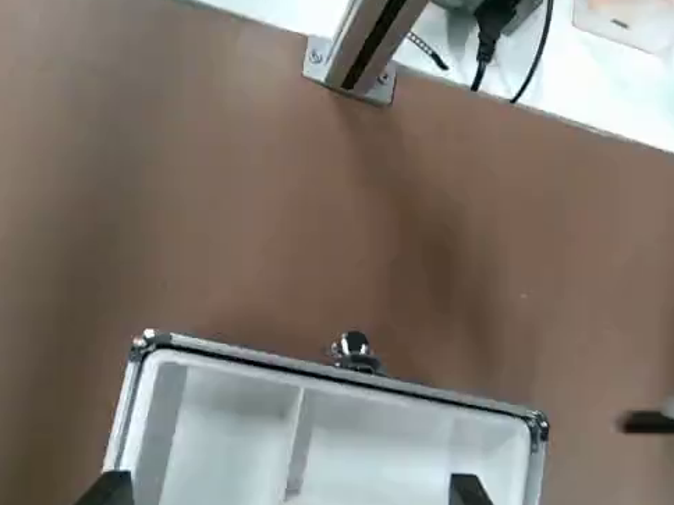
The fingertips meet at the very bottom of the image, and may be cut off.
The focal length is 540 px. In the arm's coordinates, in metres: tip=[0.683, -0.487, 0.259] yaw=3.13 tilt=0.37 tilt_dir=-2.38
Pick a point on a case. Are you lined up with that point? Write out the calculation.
Case: at (290, 479)
Going straight down, the gripper lands at: (236, 427)
Offset right in the picture ≈ 0.032 m
Offset up in the picture ≈ -0.031 m
Picture right, in the arm's axes = (cos(yaw), sin(yaw)) = (cos(3.13), sin(3.13)) = (-1.000, 0.012)
Picture up, in the arm's axes = (-sin(yaw), cos(yaw)) = (-0.012, -1.000)
Move = offset right · picture right + offset up · picture up = 0.032 · (-1.000, 0.012) + (-0.031) · (-0.012, -1.000) = (-0.032, 0.031) m
Goal = tip + move = (0.683, -0.487) + (-0.032, 0.031) = (0.651, -0.456) m
Length of the move = √((-0.032)² + 0.031²) = 0.045 m
Lined up (within 0.02 m)? 0.045 ≥ 0.02, so no
